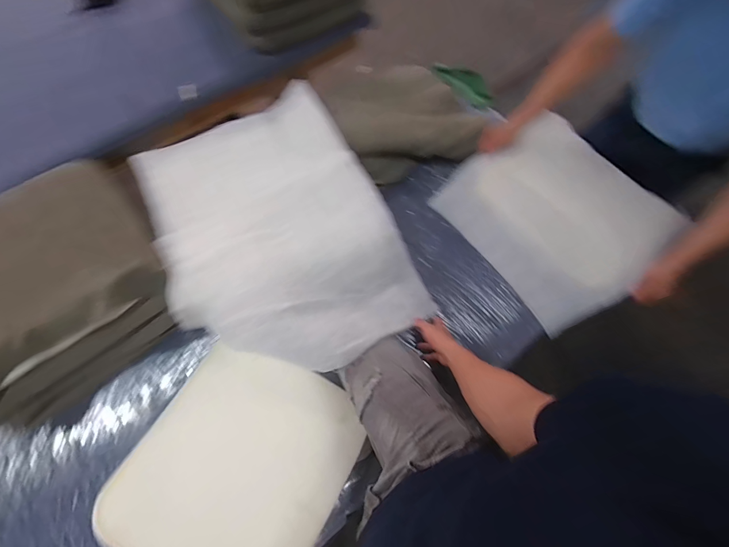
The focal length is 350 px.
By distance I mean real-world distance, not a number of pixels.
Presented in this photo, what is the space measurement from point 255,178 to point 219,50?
51.2cm

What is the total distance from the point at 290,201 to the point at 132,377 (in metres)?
0.546

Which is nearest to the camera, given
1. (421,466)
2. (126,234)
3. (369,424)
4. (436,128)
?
(421,466)

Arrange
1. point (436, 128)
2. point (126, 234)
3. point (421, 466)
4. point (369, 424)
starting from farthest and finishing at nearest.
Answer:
1. point (436, 128)
2. point (126, 234)
3. point (369, 424)
4. point (421, 466)

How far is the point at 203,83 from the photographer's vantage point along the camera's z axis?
109.1cm

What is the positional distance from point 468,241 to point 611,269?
13.91 inches

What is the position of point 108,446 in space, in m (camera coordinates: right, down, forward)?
(-0.545, 0.370, 0.747)

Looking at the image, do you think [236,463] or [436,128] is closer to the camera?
[236,463]

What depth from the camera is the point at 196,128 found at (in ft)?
3.713

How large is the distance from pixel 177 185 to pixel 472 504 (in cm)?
91.0

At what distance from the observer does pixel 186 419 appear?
0.705 m

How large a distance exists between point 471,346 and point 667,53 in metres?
0.857

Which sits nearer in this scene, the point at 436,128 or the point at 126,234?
the point at 126,234

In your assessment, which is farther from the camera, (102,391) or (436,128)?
(436,128)

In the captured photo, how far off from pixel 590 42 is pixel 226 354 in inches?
55.14

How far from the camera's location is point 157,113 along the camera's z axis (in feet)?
3.548

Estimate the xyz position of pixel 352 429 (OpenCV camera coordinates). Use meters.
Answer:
(-0.025, 0.334, 0.748)

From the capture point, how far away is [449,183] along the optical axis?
0.991 meters

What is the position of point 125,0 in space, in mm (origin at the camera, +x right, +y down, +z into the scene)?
(-820, -936, 1199)

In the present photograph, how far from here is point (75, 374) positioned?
784mm

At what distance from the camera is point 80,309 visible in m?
0.678

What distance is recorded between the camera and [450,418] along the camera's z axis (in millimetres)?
598

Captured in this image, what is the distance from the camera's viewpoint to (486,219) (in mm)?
945
